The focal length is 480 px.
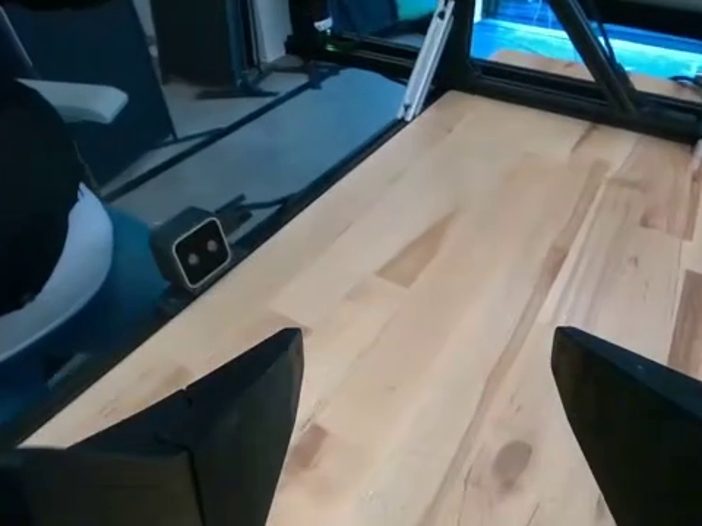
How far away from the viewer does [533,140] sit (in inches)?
20.60

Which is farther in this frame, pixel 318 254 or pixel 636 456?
pixel 318 254

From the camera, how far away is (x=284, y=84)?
2848 mm

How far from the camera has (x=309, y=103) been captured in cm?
260.3

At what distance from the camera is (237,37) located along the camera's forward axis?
8.785ft

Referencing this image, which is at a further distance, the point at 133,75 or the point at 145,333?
the point at 133,75

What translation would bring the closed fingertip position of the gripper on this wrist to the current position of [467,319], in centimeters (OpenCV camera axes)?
(6.5, 2.2, 23.2)

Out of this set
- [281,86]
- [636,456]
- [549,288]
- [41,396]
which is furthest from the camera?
[281,86]

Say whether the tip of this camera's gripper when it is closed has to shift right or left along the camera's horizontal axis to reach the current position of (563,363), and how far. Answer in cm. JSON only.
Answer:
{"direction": "right", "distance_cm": 2.6}

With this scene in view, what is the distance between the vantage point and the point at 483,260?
0.384 meters

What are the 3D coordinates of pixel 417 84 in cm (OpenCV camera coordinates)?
(8.3, -22.0, 57.7)

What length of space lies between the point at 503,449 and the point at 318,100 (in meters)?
2.560

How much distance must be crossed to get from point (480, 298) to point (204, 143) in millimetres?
2188

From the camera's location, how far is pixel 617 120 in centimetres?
53.2

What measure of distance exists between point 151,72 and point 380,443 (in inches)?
94.43

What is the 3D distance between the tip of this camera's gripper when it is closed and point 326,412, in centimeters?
20.4

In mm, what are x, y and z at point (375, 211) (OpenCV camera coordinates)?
(24, -48, 442)

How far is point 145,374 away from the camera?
326mm

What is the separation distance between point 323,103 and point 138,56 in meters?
0.900

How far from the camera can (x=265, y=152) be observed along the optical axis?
221.8 cm

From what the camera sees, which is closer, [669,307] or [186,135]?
[669,307]

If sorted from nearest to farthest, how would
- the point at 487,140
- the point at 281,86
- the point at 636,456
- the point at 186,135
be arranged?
the point at 636,456, the point at 487,140, the point at 186,135, the point at 281,86

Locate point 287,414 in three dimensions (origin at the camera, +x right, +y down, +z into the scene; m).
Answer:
(-0.012, 0.030, 0.095)

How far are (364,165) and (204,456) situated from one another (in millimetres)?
459

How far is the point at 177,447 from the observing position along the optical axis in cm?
5.9

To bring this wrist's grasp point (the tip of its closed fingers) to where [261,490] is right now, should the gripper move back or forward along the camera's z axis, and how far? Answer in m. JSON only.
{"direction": "back", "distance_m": 0.026}

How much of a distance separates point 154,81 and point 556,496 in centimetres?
247.7
